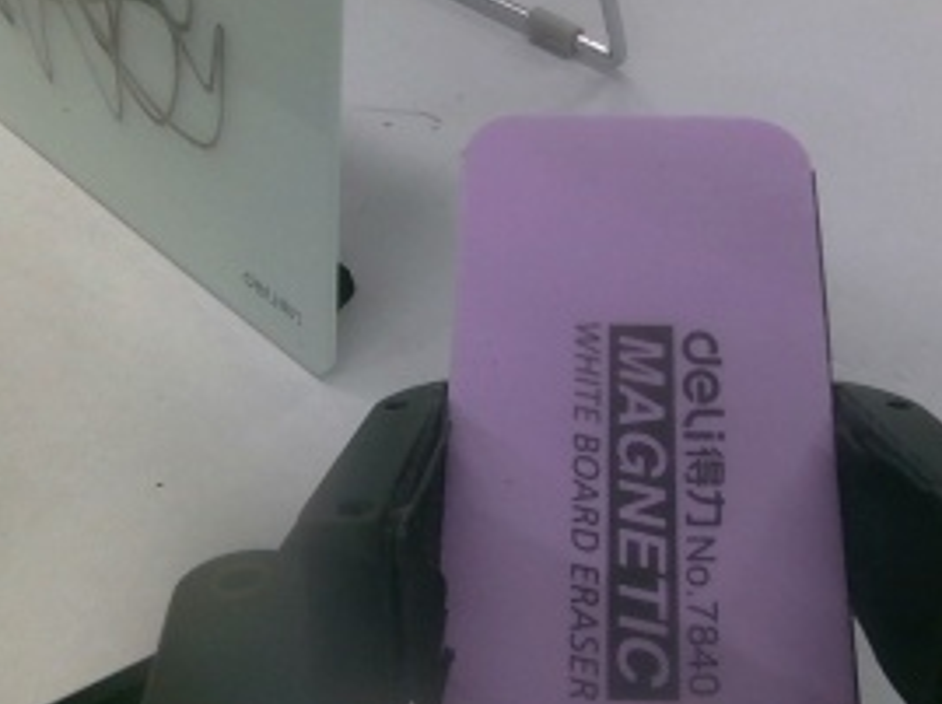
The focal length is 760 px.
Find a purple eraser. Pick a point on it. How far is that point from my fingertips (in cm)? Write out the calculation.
Where the fingertips would meet: at (629, 436), depth: about 11.2 cm
Purple eraser: at (649, 681), depth: about 7.6 cm
Forward = object depth - fingertip depth = 7.6 - 11.2 = -3.6 cm
Right of the fingertips: about -0.1 cm
Down from the fingertips: about 2.2 cm
Straight-line distance = sqrt(forward^2 + right^2 + down^2) = sqrt((-3.6)^2 + (-0.1)^2 + 2.2^2) = 4.2 cm
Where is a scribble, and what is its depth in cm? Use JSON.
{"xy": [99, 8], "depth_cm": 17.5}
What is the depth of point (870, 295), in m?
0.193
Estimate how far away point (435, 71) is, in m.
0.247
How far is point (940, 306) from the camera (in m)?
0.191
